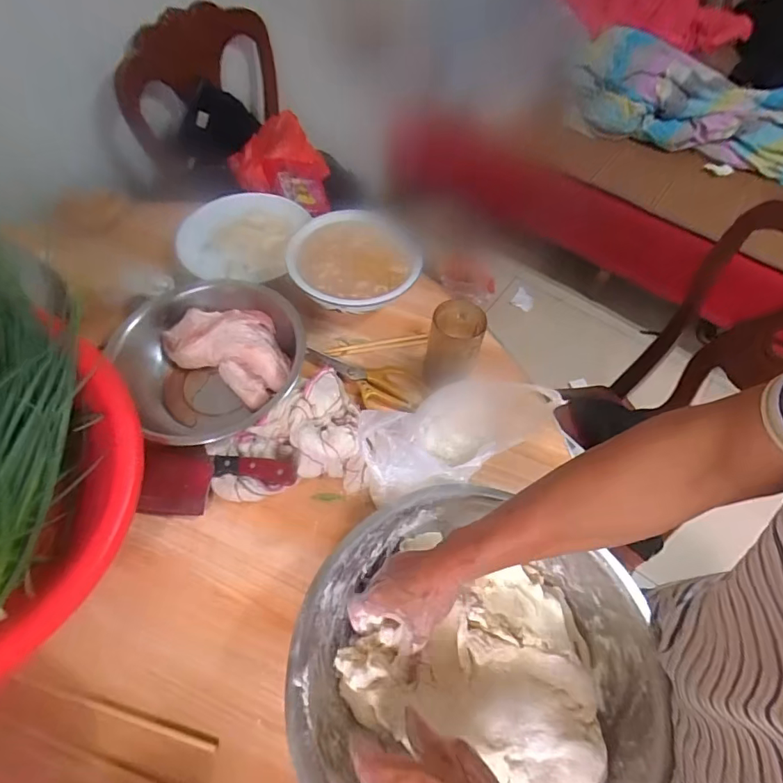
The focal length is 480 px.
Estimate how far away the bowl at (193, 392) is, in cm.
71.2
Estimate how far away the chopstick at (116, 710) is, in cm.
52.0
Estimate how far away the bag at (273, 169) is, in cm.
112.8
